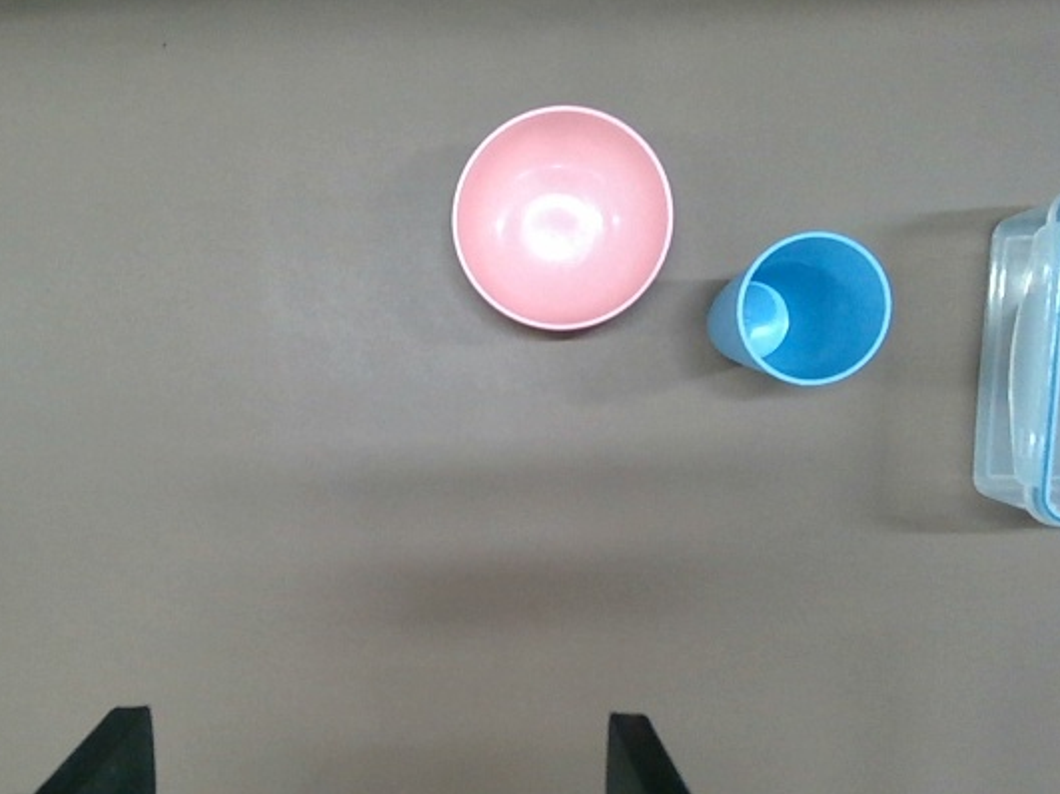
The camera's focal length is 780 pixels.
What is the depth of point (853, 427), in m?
0.524
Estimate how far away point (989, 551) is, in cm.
52.7
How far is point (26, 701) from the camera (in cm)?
58.0
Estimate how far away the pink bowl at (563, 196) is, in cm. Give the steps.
True span ≈ 13.4 cm
Edges: (562, 106), (562, 330)
Span in pixels = 330 - 106 = 224 px
Distance from the camera = focal length * true span / span in pixels = 780 * 13.4 / 224 = 46.7 cm
